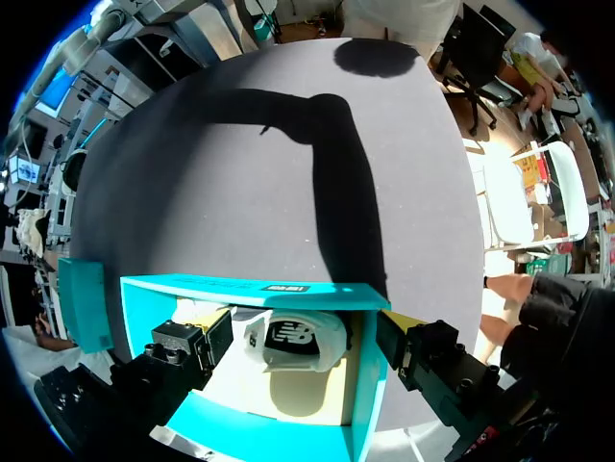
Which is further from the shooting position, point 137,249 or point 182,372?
point 137,249

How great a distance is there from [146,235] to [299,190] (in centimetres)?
38.5

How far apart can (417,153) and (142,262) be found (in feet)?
2.100

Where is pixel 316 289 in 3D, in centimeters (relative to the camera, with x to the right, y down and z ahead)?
(1.3, 6.5, 24.1)

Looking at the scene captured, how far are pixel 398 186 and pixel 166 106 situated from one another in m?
0.699

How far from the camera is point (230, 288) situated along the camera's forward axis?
0.226 meters

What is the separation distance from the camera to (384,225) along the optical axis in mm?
303

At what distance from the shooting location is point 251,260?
33.0cm

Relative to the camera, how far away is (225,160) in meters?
0.363

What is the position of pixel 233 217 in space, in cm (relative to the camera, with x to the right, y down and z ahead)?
(-12.9, -3.3, 34.4)

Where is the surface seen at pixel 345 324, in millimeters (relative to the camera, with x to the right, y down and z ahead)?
(50, 113, 238)

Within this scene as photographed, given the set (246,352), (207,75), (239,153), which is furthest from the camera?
(207,75)

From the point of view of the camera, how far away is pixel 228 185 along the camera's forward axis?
0.354 meters

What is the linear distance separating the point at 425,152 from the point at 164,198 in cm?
55.3

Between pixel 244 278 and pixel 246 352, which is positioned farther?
pixel 244 278

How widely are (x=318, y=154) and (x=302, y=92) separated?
168 mm

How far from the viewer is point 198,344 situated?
0.210 ft

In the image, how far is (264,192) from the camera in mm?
340

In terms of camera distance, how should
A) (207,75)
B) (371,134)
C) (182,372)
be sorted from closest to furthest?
(182,372)
(371,134)
(207,75)

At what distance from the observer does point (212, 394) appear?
303 mm

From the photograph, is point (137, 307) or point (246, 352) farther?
point (137, 307)

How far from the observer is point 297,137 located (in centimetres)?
34.4

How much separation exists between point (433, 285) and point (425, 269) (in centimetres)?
3.3
